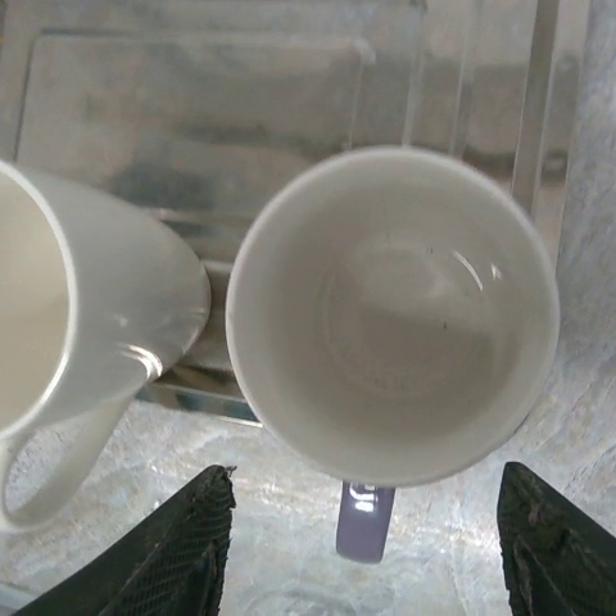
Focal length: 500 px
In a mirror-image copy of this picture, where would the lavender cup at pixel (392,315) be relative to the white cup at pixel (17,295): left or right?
left

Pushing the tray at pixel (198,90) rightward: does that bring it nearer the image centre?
yes

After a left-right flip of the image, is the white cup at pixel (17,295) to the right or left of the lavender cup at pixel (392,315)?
right

